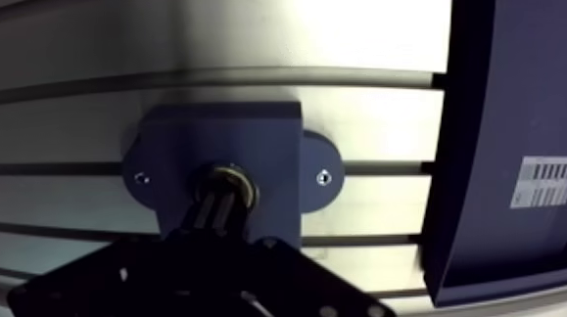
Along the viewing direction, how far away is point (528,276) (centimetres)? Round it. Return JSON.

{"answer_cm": 20}

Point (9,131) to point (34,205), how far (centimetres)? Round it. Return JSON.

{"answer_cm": 5}

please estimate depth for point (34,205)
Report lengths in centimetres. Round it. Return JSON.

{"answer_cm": 21}

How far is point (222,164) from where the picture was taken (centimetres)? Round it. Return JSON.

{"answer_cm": 17}

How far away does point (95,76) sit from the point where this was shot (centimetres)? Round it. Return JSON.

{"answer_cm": 18}

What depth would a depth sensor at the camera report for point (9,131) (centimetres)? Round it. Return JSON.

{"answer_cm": 19}

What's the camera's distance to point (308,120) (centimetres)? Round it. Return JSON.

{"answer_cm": 19}

